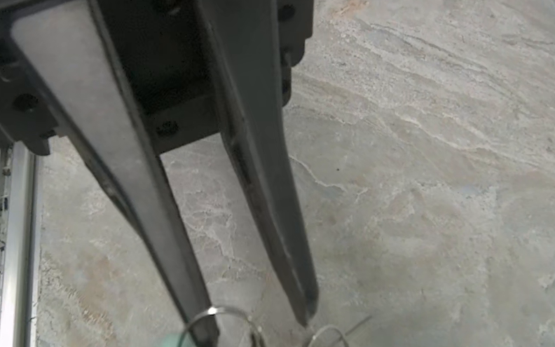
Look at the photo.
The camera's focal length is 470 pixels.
From the camera's point of view, is the spot at (520, 64) or the spot at (397, 245) farther away? Use a full sentence.
Depth comparison of the spot at (397, 245) and the spot at (520, 64): the farther is the spot at (520, 64).

In this picture, how far from the camera is the spot at (36, 256) in m? Use a full sentence.
The camera sees the spot at (36, 256) at a depth of 0.316 meters.

I need to know which of the spot at (366, 262) and the spot at (14, 30) is farther from the camera. Use a full sentence.
Between the spot at (14, 30) and the spot at (366, 262), the one that lies farther from the camera is the spot at (366, 262).

I want to know how far the spot at (289, 205) is from the camera. (in m) Use a full sentence.
In this image, the depth of the spot at (289, 205) is roughly 0.108 meters.

